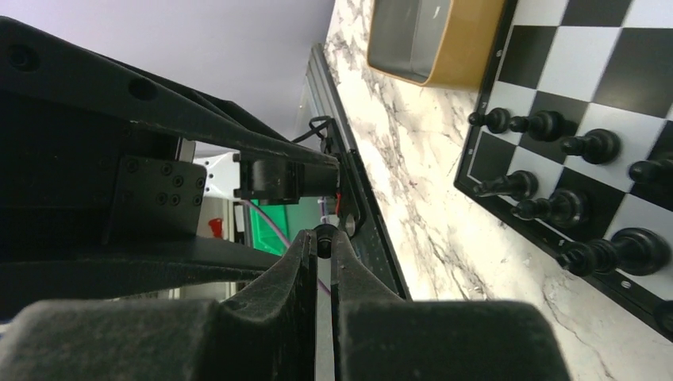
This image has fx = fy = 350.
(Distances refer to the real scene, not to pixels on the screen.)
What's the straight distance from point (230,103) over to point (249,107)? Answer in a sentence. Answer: The distance separating point (230,103) and point (249,107) is roughly 22.9 inches.
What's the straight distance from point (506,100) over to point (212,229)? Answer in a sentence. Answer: The distance separating point (506,100) and point (212,229) is roughly 98.7 inches.
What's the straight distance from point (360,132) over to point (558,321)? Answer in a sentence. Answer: The distance separating point (360,132) and point (558,321) is roughly 12.6 inches.
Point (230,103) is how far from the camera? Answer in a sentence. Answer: Relative to the camera, point (230,103) sits at a depth of 7.4 inches.
